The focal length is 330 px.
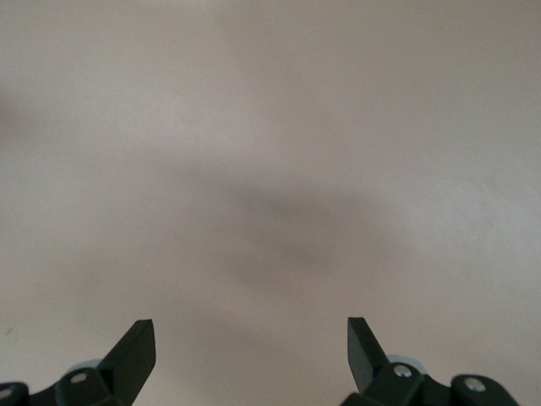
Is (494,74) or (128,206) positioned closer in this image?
(494,74)

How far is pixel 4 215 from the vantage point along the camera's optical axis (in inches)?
21.80

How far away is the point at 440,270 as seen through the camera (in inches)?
13.23

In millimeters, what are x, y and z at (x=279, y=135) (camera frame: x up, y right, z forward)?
(83, 8, 395)

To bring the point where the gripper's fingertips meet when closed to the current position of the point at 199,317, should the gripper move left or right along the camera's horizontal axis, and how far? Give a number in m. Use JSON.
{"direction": "left", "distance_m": 0.085}

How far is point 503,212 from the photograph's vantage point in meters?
0.32

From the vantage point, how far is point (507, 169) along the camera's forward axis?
317mm

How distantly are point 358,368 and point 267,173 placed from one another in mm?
292

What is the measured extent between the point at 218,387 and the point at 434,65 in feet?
1.50

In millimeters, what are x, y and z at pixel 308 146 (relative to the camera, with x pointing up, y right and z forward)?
(67, 42, 383)

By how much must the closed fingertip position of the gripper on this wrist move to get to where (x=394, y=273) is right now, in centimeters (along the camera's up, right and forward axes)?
(-1.5, 14.2, 18.7)

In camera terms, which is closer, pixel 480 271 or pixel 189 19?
pixel 480 271

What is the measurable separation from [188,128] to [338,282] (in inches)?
10.75

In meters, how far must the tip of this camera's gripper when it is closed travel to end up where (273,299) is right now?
0.24

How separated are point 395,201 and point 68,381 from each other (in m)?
0.32

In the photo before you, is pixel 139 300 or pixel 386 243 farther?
pixel 139 300

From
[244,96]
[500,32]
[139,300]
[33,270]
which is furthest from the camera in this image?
[33,270]

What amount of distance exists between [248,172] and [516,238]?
0.29 m

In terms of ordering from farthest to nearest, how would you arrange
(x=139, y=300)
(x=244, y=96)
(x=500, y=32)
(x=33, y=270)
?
(x=33, y=270) → (x=139, y=300) → (x=244, y=96) → (x=500, y=32)

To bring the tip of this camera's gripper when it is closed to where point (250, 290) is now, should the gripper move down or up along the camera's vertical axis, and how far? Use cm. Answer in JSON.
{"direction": "down", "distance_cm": 4.7}

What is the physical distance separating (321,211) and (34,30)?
56.1 centimetres

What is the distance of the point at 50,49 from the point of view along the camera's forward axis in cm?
52.3

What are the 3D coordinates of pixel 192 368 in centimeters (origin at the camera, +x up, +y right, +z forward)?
(-21.8, -10.7, 43.2)

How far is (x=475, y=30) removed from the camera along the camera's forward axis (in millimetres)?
326

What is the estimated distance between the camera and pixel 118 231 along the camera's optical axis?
1.550ft

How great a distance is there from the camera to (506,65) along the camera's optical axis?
1.041 feet

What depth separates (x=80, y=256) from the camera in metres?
0.50
